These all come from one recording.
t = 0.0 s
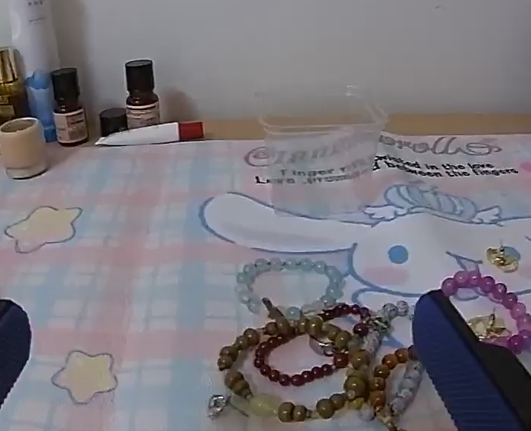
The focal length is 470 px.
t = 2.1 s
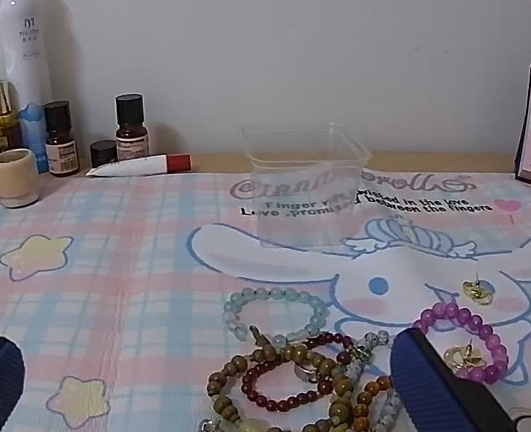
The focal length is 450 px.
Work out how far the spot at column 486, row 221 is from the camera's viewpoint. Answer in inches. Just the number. 16.1
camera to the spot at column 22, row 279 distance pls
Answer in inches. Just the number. 11.6
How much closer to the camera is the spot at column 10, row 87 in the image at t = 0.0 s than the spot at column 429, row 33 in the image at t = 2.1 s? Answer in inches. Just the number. 3.9
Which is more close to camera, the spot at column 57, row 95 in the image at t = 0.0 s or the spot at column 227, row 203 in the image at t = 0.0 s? spot at column 227, row 203 in the image at t = 0.0 s
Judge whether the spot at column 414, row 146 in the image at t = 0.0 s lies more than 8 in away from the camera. Yes
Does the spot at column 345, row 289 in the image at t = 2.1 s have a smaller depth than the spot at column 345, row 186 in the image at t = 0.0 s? Yes
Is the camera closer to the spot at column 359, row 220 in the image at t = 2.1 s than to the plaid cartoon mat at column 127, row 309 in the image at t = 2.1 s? No
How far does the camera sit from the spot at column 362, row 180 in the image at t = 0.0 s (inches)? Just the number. 15.7
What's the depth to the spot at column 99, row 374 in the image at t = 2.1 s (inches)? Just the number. 8.9
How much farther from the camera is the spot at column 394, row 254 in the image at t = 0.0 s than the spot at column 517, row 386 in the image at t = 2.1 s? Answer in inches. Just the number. 3.5
